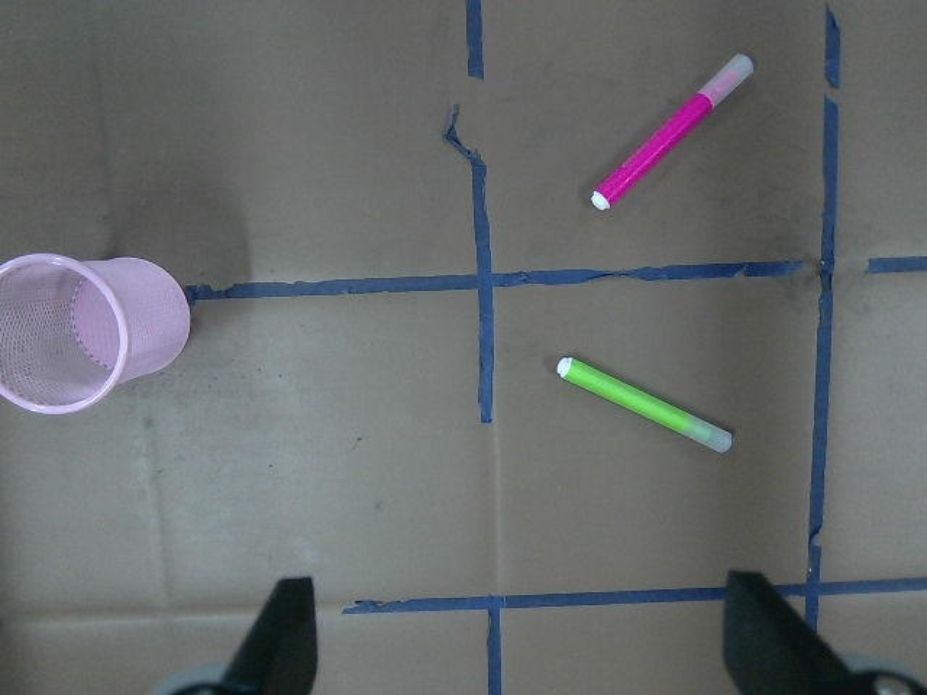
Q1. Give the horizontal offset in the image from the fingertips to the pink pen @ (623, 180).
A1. right 9.1 centimeters

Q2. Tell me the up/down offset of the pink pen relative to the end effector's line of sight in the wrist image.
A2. up 14.2 centimeters

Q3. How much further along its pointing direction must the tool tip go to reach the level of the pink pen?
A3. ~29.8 centimeters

